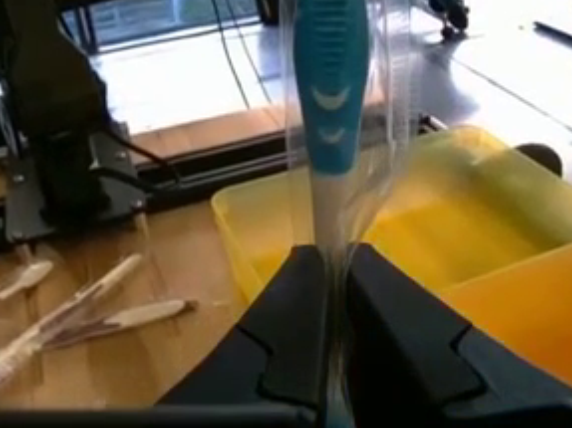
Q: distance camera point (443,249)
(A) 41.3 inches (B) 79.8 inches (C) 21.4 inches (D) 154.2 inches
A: C
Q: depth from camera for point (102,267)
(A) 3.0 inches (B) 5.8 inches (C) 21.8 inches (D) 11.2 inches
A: C
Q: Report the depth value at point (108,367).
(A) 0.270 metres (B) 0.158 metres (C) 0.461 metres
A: C
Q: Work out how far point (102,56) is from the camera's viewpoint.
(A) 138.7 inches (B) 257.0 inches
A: A
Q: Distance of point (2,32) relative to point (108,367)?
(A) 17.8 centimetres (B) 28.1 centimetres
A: B
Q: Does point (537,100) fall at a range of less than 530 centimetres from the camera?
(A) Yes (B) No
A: A
